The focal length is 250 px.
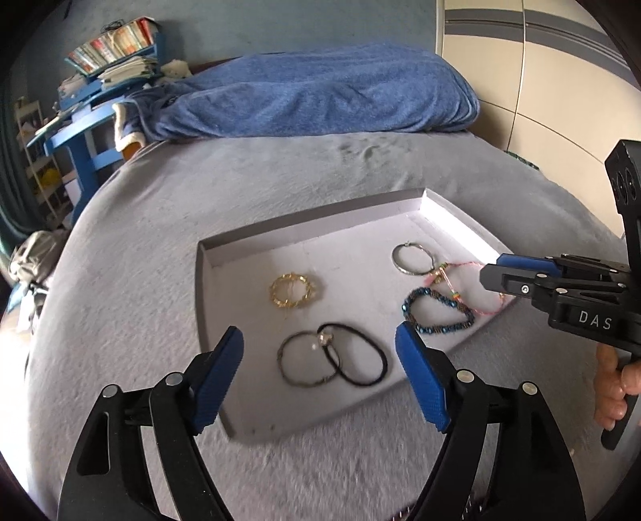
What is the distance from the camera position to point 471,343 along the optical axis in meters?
0.17

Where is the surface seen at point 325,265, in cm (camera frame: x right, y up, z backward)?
(0.4, -0.1, -24.7)

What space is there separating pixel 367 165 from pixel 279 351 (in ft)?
1.30

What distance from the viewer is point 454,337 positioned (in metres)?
0.18

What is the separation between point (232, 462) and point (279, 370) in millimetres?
78

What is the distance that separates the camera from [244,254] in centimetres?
25.2

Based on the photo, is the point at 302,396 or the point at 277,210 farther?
the point at 277,210

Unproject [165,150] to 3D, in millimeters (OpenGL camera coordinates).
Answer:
(-468, 344, -576)

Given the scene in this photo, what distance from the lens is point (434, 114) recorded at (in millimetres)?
694

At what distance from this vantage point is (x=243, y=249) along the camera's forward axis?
249 millimetres

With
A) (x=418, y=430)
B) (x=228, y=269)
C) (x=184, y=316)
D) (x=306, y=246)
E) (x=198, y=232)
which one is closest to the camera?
(x=418, y=430)

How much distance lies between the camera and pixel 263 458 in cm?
11.8

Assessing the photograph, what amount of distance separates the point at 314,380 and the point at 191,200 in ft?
1.13

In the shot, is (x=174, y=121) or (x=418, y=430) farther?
(x=174, y=121)

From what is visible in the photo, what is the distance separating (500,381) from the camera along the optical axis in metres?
0.14

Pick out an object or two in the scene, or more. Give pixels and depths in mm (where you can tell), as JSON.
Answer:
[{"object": "shallow white tray", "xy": [312, 225], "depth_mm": 268}, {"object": "thin dark ring", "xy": [304, 361]}, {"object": "bed", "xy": [168, 225], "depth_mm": 310}, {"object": "gold bracelet", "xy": [292, 291]}, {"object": "blue shelf", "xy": [86, 132]}, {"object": "black band", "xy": [356, 353]}]

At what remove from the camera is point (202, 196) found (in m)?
0.37

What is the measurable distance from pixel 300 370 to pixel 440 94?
96.9 centimetres
